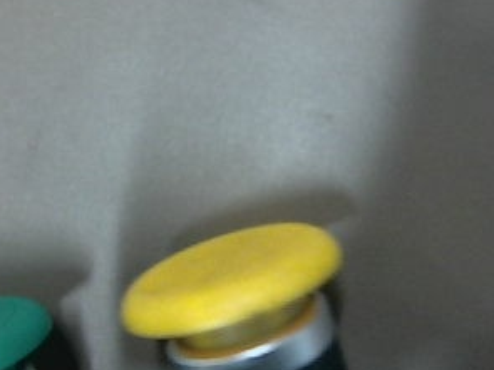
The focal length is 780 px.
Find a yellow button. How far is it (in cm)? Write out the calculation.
Pixel: (245, 273)
Edge pixels: (123, 315), (338, 243)
Apparent span = sqrt((338 - 123)**2 + (315 - 243)**2) = 227 px
Real span ~ 3.9 cm
Depth = focal length * real span / apparent span = 780 * 3.9 / 227 = 13.4 cm
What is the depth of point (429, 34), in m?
0.145
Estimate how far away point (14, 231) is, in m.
0.160
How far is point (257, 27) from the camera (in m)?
0.148
